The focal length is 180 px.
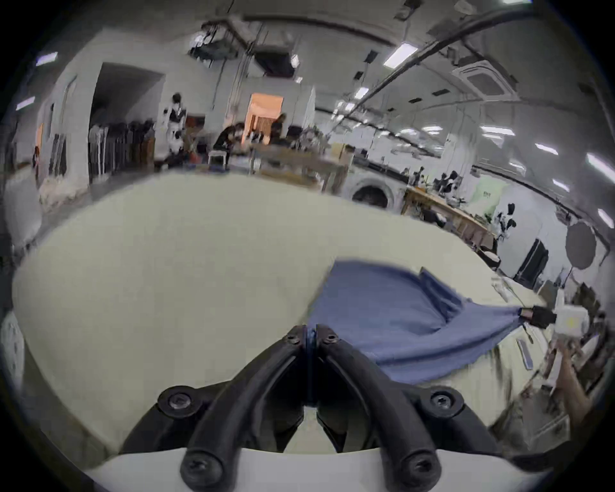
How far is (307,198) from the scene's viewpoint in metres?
0.827

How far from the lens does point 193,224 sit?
385 millimetres

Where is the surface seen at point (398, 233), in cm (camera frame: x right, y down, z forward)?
(41.0, -6.2, 76.1)

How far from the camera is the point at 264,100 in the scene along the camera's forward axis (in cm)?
473.0

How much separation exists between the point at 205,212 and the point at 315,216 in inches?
14.43

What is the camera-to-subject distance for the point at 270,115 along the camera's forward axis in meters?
5.027

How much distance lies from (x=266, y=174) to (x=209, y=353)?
1872mm

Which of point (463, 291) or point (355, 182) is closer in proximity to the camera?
point (463, 291)

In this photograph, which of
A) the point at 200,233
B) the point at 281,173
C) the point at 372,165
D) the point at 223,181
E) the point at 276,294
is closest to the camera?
the point at 276,294

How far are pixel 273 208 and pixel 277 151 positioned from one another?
3.638 ft

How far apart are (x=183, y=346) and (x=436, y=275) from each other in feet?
2.236

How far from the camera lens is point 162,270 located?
250mm

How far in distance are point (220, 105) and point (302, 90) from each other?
268.3cm

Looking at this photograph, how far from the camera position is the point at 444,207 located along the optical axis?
1543mm

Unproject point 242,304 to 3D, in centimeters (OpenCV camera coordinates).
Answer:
(-9.8, 8.7, 25.6)

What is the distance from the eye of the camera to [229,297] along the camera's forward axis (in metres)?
0.260

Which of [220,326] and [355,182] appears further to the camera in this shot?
[355,182]

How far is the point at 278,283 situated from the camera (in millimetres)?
314

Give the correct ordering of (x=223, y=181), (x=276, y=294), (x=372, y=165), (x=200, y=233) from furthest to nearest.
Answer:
(x=372, y=165) > (x=223, y=181) > (x=200, y=233) > (x=276, y=294)

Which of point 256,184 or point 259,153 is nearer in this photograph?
point 256,184

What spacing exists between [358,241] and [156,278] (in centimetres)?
53.2

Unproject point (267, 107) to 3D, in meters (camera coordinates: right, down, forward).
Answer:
(-1.334, -4.676, 4.858)

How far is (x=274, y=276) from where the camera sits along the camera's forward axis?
325 mm
